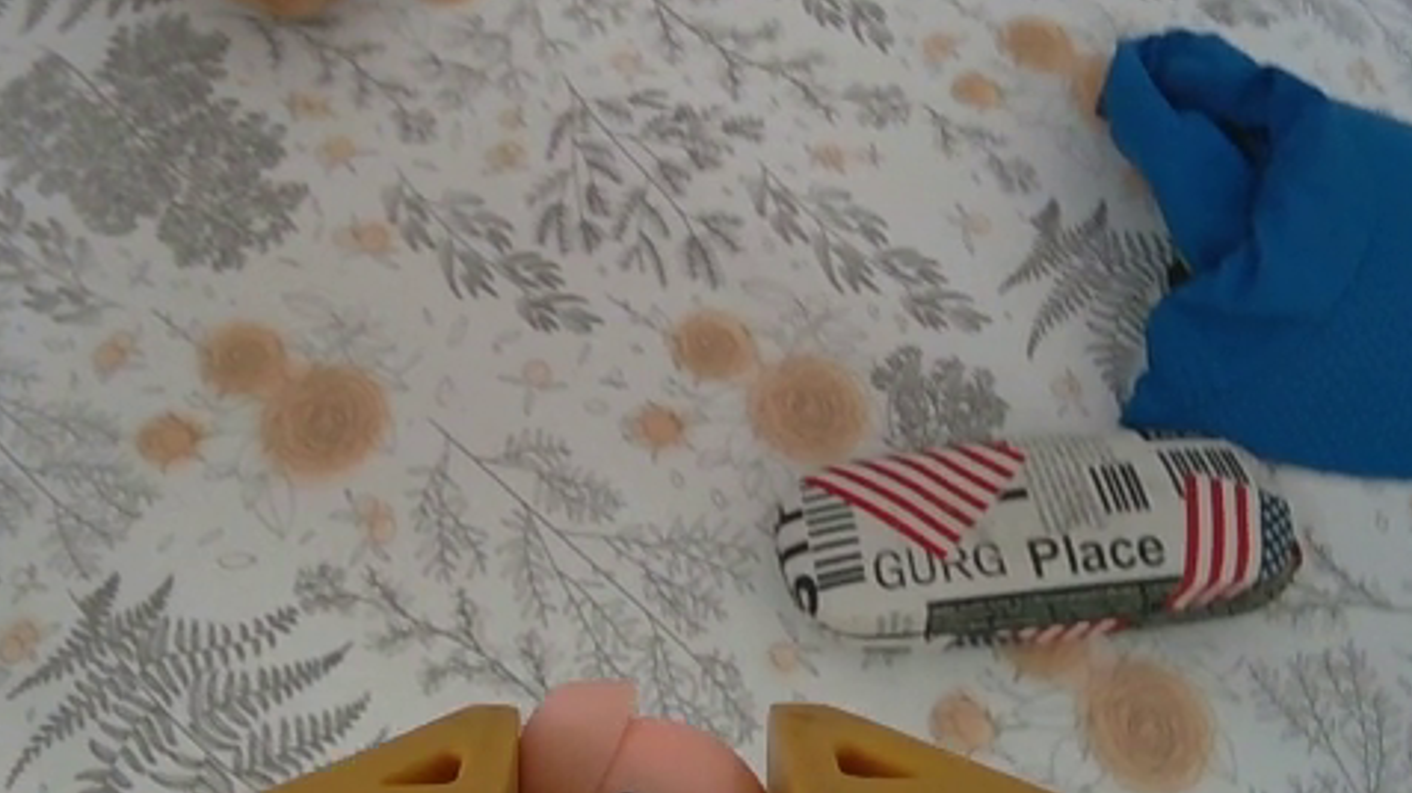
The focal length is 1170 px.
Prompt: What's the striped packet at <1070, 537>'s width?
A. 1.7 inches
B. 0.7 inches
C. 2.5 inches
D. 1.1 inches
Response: C

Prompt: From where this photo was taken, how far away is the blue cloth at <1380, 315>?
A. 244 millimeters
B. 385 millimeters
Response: B

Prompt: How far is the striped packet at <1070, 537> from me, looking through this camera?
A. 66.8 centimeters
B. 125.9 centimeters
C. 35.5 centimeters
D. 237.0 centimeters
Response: C

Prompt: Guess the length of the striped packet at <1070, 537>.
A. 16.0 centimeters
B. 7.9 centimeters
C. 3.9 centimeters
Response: A

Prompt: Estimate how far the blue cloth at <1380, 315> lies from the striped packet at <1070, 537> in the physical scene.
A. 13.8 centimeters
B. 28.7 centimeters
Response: A

